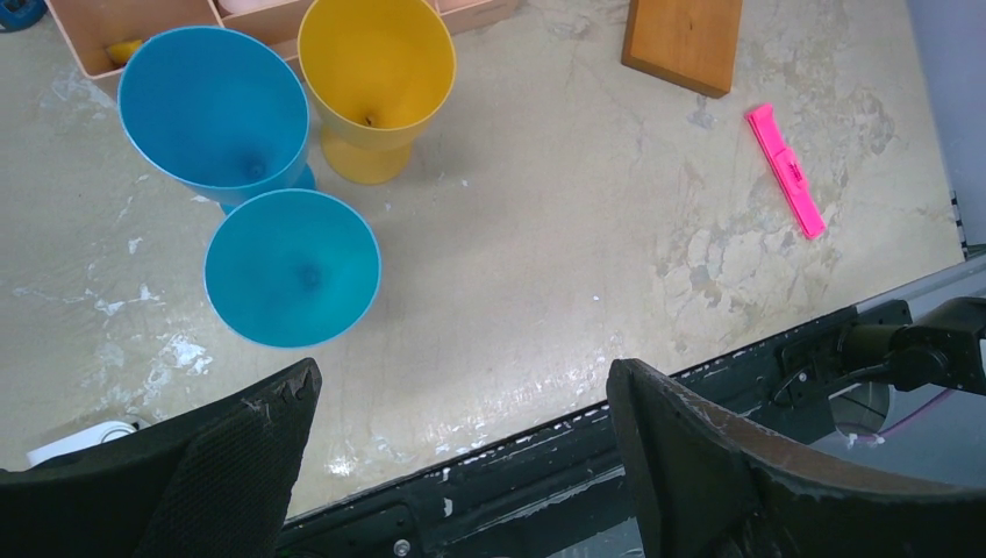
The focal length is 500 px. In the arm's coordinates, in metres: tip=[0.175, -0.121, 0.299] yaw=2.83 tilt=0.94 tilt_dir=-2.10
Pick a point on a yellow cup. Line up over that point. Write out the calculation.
Yellow cup: at (374, 43)
Spot straight below the gripper: (391, 338)
Offset right in the image ≈ -0.024 m
Offset up in the image ≈ 0.190 m
Image right, in the arm's axes = (cos(yaw), sin(yaw)) = (cos(2.83), sin(2.83)) = (-0.952, 0.307)
Image up, in the arm's axes = (-sin(yaw), cos(yaw)) = (-0.307, -0.952)
Move = offset right * image right + offset up * image up = -0.024 * (-0.952, 0.307) + 0.190 * (-0.307, -0.952) = (-0.035, -0.188) m
Goal = tip + move = (0.175, -0.121) + (-0.035, -0.188) = (0.140, -0.309) m
Distance to move = sqrt((-0.035)^2 + (-0.188)^2) = 0.191 m
Lined up before the move (within 0.02 m)? 0.191 >= 0.02, so no
